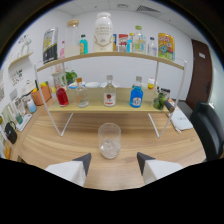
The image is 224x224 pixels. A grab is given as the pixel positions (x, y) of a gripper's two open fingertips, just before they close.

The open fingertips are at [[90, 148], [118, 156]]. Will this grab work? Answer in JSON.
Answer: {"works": false, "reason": "misses"}

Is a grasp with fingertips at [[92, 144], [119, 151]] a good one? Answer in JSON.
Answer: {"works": false, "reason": "slips"}

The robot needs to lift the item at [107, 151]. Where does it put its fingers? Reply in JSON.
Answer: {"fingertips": [[95, 137], [123, 137]]}

